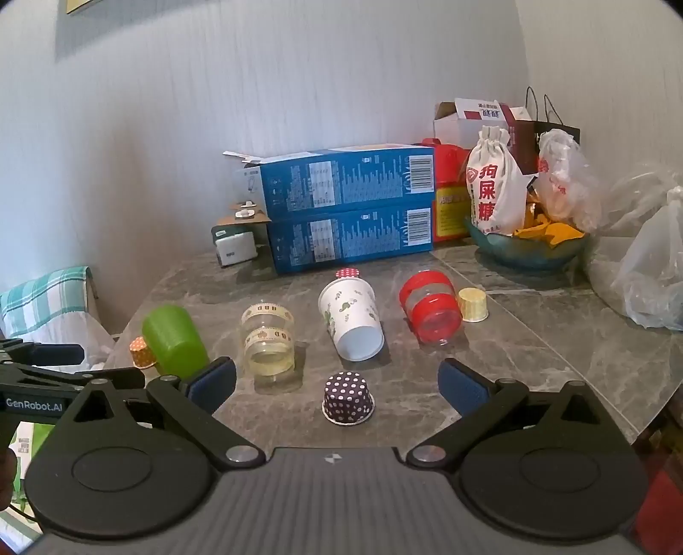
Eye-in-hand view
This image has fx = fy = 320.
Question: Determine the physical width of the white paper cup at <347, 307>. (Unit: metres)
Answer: 0.058

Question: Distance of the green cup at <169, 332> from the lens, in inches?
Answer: 12.9

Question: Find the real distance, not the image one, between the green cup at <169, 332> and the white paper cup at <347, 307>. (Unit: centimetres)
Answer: 20.6

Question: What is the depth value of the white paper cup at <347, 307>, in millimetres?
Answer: 343

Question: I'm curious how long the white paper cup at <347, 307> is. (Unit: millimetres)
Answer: 99

